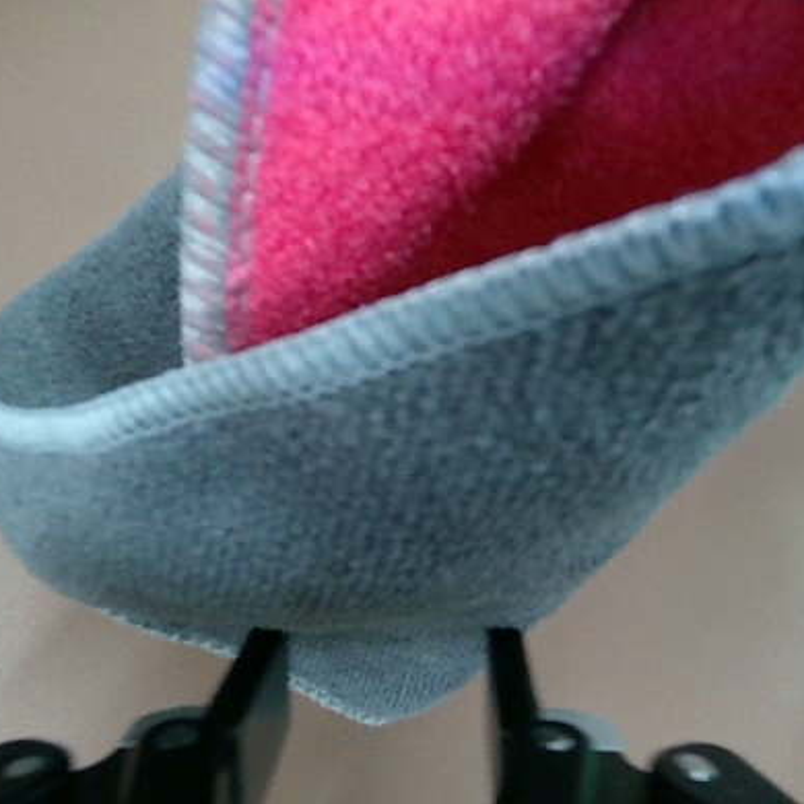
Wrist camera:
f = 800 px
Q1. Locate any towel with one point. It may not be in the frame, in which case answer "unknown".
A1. (473, 425)

